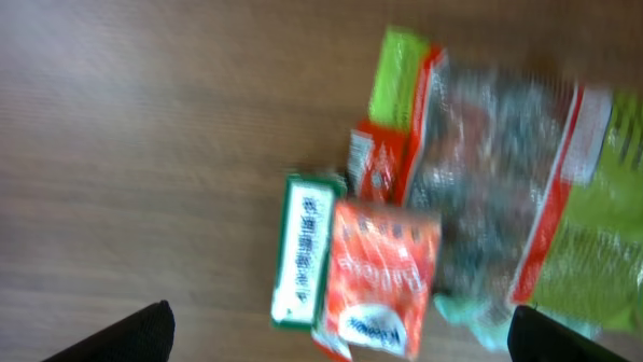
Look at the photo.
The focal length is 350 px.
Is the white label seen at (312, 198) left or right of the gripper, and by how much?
left 0.016 m

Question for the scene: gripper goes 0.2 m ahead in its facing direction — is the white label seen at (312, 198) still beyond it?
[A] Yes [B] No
B

